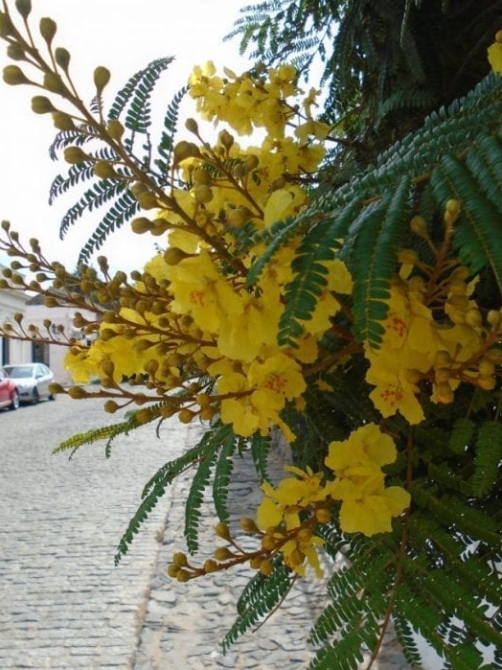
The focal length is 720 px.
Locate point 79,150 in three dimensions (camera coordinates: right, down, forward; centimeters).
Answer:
(-16, -18, 70)

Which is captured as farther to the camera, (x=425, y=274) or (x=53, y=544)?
(x=53, y=544)

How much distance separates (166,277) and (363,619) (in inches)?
21.1

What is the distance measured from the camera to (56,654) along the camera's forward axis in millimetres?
4557

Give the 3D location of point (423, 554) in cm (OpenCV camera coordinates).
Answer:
(24, 30, 97)

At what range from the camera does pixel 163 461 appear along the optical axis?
1162 centimetres

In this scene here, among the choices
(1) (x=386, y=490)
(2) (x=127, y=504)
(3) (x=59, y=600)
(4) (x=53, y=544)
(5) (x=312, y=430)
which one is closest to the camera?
(1) (x=386, y=490)

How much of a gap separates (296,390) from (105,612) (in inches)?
196

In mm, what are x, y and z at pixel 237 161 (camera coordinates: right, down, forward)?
(-23, -278, 1183)

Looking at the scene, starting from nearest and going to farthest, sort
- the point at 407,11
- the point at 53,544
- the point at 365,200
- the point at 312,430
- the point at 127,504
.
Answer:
1. the point at 365,200
2. the point at 312,430
3. the point at 407,11
4. the point at 53,544
5. the point at 127,504

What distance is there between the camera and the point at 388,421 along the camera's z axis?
1007 mm

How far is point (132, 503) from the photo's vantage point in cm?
877

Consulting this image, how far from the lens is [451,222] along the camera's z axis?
2.18 ft

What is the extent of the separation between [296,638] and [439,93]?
13.2 feet

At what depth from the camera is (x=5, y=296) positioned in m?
28.0

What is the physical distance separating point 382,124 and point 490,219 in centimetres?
119

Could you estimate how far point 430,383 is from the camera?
101 cm

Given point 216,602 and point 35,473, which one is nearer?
point 216,602

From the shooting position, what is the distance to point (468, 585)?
93cm

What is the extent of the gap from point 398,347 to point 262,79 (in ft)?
3.23

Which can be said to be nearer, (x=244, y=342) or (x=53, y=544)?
(x=244, y=342)

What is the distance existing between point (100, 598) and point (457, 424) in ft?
17.0

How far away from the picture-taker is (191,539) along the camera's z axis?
138 centimetres
